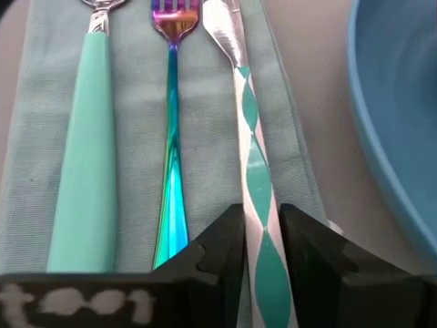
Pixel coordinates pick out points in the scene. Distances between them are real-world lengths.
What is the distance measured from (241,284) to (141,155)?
66mm

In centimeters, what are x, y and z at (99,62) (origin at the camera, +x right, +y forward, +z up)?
(-5.3, 13.4, 4.5)

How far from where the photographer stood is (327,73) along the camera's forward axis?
0.145 m

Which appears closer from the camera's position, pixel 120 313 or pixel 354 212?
pixel 120 313

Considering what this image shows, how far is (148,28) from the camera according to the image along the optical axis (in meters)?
0.153

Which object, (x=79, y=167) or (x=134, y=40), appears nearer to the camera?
(x=79, y=167)

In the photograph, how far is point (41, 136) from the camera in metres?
0.129

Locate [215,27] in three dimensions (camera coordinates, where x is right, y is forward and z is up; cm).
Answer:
(-0.1, 14.1, 6.5)

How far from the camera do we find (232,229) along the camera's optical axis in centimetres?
8.2

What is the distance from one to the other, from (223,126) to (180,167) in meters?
0.025

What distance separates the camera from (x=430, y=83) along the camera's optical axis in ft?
0.436

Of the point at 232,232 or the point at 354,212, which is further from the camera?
the point at 354,212

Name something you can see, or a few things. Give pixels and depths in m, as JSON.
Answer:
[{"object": "striped knife", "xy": [253, 164], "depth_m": 0.104}]

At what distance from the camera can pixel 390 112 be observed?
4.89 inches

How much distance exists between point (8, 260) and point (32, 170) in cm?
3.5

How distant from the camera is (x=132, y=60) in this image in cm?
14.5

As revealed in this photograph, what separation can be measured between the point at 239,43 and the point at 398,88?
7.6cm

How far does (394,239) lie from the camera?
0.111 meters
